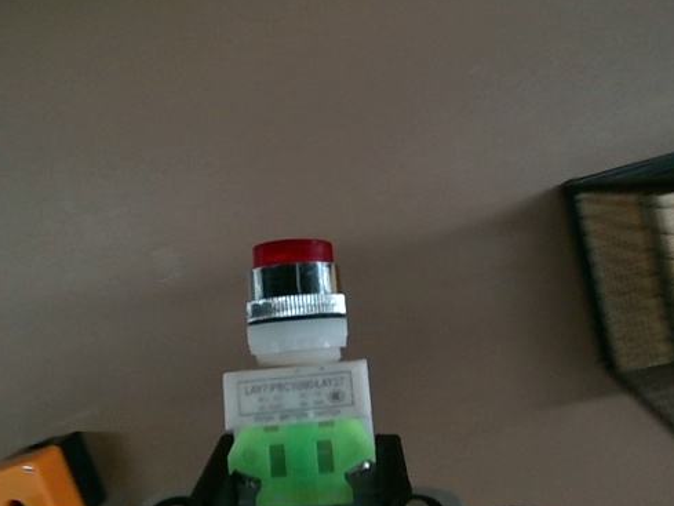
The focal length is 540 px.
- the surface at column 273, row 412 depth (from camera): 13.8 centimeters
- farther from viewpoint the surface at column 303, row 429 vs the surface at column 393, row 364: the surface at column 393, row 364
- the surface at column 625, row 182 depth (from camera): 29.6 centimeters
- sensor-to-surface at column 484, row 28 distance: 41.9 centimeters
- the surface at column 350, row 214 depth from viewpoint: 45.3 centimeters
